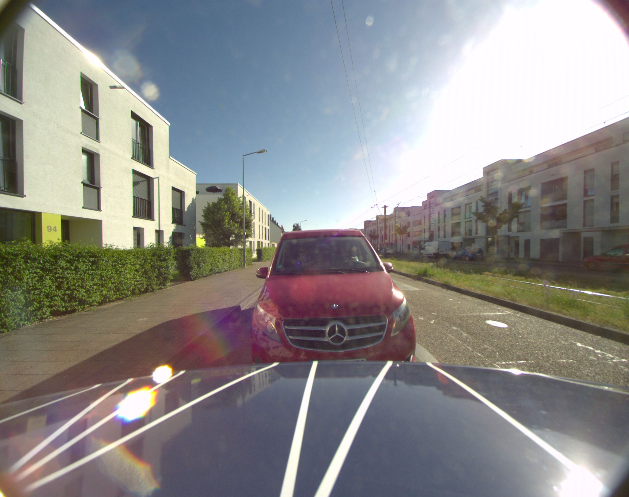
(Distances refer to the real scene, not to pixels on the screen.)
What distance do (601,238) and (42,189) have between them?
1434 inches

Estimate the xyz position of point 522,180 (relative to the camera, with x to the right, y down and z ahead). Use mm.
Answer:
(24967, -8474, 26667)

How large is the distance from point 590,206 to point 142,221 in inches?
1397

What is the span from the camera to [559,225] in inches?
897

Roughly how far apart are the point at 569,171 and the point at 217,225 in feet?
109

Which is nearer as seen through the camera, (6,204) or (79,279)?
(79,279)

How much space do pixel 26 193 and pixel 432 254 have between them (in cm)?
3633

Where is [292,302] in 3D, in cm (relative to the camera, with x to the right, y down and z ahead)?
(-26, 57, 246)

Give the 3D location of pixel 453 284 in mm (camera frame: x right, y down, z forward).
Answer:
(4966, 1203, 7969)

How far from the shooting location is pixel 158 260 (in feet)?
24.0

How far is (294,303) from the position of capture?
96.4 inches

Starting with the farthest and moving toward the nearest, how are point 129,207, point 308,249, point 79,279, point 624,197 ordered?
point 624,197 → point 129,207 → point 79,279 → point 308,249

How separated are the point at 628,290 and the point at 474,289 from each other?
642 cm

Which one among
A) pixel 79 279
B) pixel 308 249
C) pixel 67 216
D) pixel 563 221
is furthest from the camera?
pixel 563 221

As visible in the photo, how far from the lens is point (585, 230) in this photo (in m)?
17.9

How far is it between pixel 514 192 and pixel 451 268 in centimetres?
2174

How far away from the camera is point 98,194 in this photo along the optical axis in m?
9.12

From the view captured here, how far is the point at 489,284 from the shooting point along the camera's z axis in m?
8.81

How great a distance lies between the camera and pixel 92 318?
16.2ft

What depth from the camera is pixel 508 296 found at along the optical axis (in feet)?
19.6

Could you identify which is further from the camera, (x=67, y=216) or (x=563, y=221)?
(x=563, y=221)

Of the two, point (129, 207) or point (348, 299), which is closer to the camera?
point (348, 299)

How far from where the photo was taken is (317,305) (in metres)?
2.36
